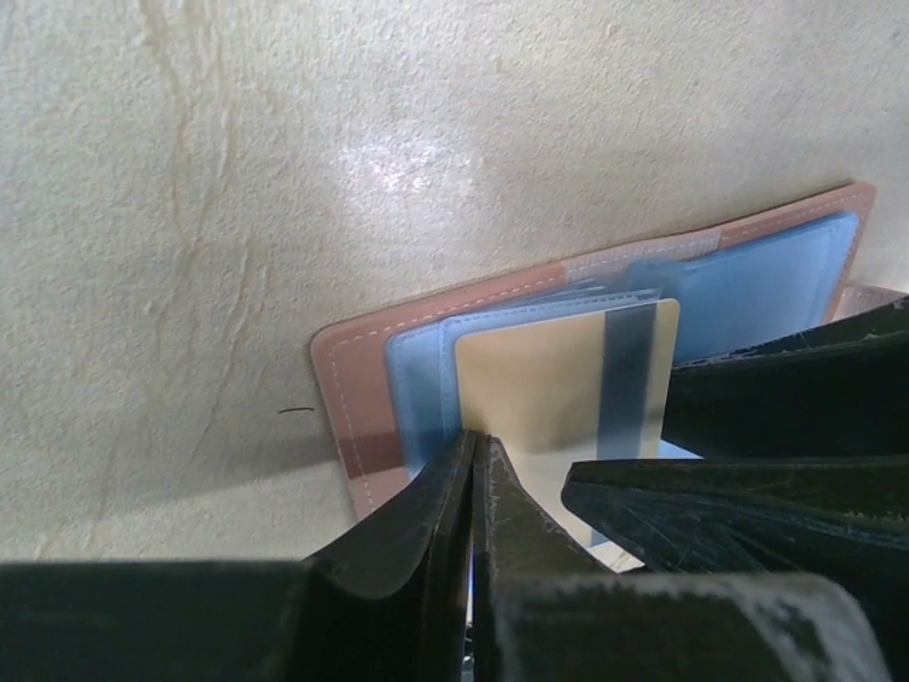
the yellowish-gold credit card at (550, 384) L-R distance from jaws = right 18 millimeters
camera range to the yellowish-gold credit card at (550, 384) = 148 millimeters
